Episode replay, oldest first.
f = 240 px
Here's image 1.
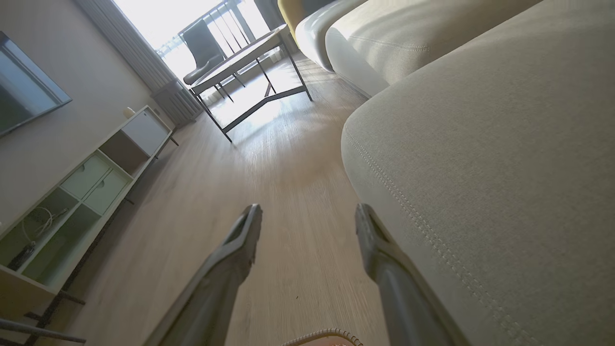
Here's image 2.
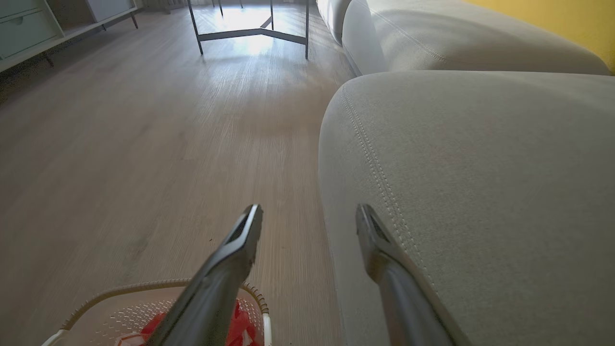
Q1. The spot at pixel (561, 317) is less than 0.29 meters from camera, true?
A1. yes

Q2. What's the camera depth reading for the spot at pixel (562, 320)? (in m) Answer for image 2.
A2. Measured from the camera, the spot at pixel (562, 320) is 0.15 meters away.

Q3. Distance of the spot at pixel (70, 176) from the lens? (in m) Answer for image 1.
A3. The distance between the camera and the spot at pixel (70, 176) comes out to 1.38 meters.

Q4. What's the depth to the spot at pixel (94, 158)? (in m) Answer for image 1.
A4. The camera sees the spot at pixel (94, 158) at a depth of 1.55 meters.

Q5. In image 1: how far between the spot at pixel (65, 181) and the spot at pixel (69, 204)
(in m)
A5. As the crow flies, the spot at pixel (65, 181) to the spot at pixel (69, 204) is 0.14 meters.

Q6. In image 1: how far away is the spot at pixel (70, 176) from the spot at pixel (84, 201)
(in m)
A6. The estimated distance from the spot at pixel (70, 176) to the spot at pixel (84, 201) is 0.18 meters.

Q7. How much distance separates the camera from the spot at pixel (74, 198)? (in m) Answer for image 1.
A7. The spot at pixel (74, 198) is at a depth of 1.35 meters.

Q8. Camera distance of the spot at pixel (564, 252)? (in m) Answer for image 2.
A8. Along the camera's viewing axis, the spot at pixel (564, 252) is 0.18 meters out.

